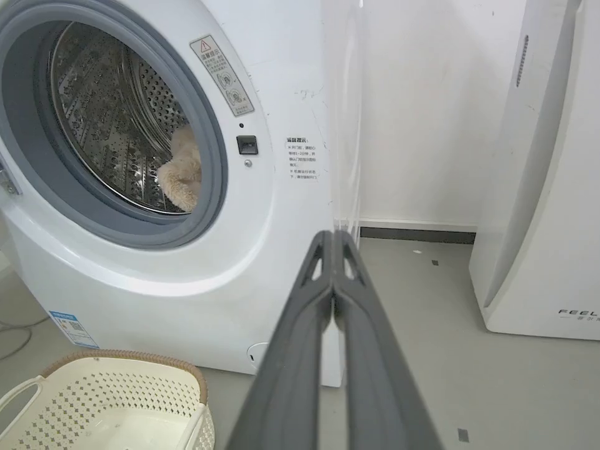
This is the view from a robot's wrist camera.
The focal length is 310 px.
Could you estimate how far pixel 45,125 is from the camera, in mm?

498 millimeters.

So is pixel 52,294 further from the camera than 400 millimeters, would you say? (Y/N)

Y.

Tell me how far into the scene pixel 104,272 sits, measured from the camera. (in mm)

549 millimeters.

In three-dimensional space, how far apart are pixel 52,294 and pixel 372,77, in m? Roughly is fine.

0.82 meters.

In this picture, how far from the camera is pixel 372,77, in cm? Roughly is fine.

73 centimeters.

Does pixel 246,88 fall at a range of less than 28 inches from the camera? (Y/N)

Y.

